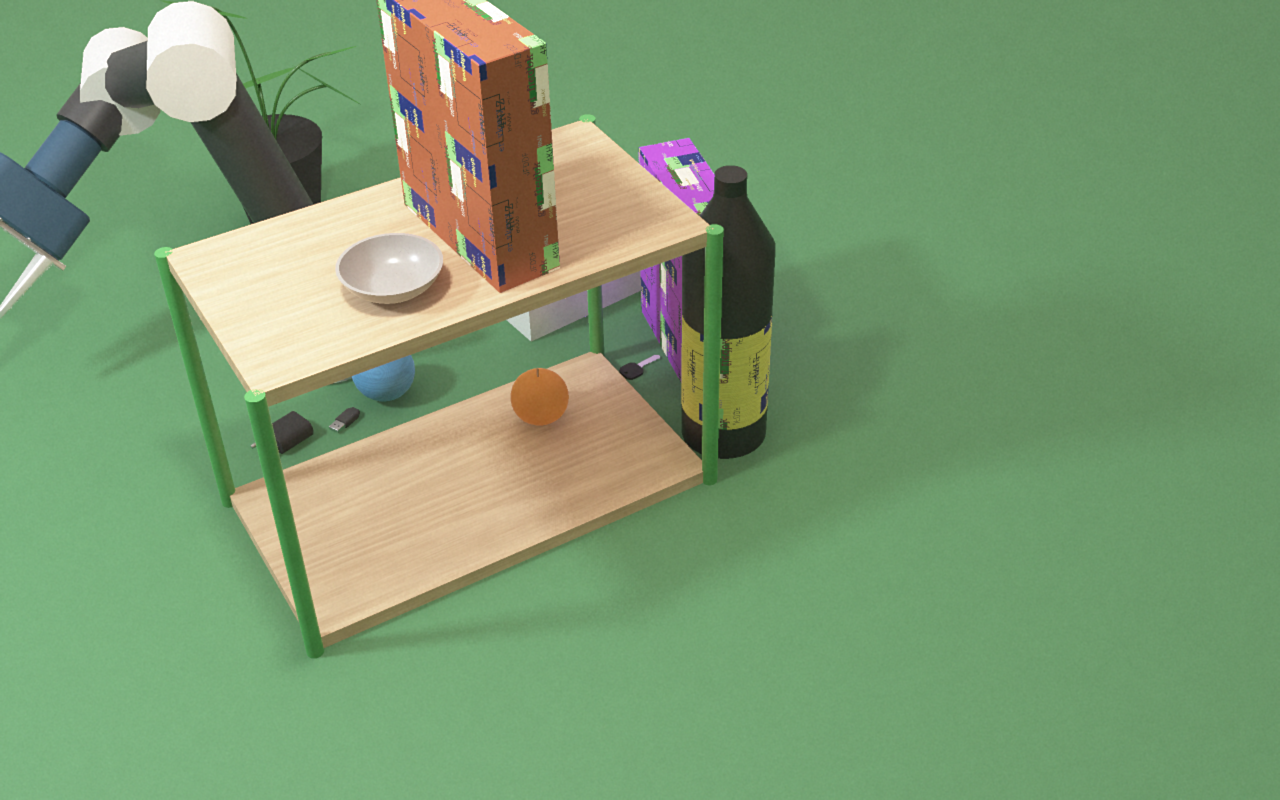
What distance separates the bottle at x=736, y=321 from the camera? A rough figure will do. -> 1.4 meters
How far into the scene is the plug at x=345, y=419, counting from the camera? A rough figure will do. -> 1.6 meters
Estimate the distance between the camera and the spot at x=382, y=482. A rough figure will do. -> 1.5 meters
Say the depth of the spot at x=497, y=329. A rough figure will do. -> 1.7 meters
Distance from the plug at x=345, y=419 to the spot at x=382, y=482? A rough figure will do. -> 0.1 meters
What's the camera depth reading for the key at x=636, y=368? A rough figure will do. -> 1.7 meters
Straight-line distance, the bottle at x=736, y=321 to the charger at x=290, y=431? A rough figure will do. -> 0.5 meters
